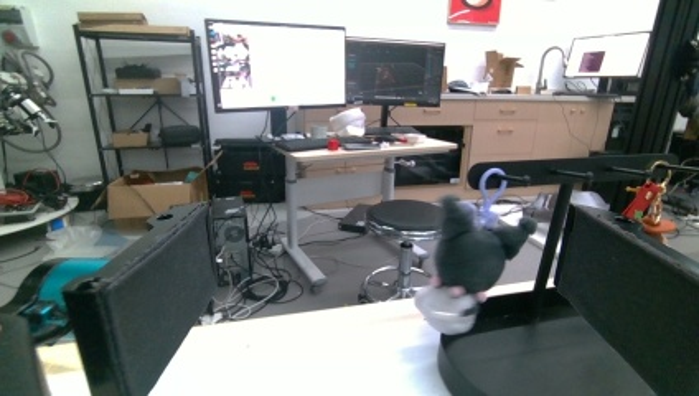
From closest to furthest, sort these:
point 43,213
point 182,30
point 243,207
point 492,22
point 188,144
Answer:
1. point 243,207
2. point 43,213
3. point 182,30
4. point 188,144
5. point 492,22

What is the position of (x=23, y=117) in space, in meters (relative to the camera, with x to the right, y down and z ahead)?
(-1.906, -0.465, 2.078)

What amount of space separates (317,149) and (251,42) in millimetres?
521

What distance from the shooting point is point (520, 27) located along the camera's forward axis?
3159mm

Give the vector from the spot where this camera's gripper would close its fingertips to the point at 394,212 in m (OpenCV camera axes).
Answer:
(0.155, 0.045, 1.197)

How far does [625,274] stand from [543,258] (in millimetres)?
354

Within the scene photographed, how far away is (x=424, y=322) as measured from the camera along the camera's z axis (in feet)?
1.340

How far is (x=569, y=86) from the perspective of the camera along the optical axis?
335.8cm

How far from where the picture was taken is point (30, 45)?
238.4 cm

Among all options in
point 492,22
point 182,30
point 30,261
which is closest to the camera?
point 30,261

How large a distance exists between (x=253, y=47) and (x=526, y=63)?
2758mm

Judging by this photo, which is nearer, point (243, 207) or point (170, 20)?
point (243, 207)

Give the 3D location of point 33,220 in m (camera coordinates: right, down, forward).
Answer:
(-1.793, 0.129, 2.014)

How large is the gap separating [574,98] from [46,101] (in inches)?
148.92

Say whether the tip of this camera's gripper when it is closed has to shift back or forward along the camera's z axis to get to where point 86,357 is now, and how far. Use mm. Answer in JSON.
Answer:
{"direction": "back", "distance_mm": 60}

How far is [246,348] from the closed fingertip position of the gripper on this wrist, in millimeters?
311

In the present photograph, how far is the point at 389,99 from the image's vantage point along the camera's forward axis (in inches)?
73.22

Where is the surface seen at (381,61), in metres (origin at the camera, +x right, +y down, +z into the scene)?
(0.159, -0.681, 1.795)

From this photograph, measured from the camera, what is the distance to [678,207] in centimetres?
277.6

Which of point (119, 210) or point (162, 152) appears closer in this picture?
point (119, 210)

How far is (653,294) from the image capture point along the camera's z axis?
0.220ft

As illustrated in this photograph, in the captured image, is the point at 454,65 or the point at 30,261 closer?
the point at 30,261

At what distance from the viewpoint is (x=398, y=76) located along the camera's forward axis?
1830 millimetres

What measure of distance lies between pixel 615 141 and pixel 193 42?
138.17 inches

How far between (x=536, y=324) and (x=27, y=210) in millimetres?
2606

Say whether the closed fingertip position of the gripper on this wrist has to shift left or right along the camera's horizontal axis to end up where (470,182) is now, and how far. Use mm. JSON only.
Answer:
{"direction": "right", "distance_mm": 97}

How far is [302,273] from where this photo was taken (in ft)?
5.830
